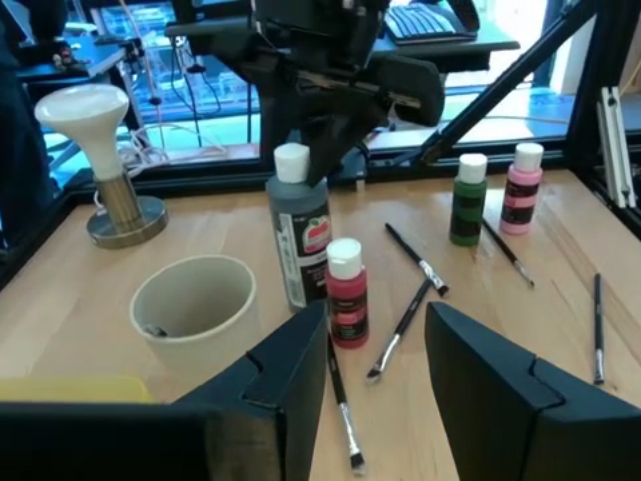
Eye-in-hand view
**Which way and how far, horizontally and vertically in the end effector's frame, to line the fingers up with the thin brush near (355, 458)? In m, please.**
Shift 0.004 m right and 0.183 m down.

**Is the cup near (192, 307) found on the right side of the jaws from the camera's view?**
no

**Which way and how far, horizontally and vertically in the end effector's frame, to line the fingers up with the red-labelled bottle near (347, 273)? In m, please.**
Move 0.001 m left and 0.078 m down.

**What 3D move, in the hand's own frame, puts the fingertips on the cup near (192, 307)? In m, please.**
You'd move 0.119 m left, 0.102 m down and 0.196 m forward.

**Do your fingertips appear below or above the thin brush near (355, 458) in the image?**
In the image, the fingertips are above the thin brush near (355, 458).

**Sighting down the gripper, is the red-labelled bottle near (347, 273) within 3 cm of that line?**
no

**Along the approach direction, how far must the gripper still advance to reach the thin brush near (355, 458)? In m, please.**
0.131 m from the fingertips.

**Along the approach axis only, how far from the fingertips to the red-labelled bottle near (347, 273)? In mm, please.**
Approximately 207 mm.

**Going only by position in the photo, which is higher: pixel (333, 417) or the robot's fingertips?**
In the photo, the robot's fingertips appear higher than pixel (333, 417).

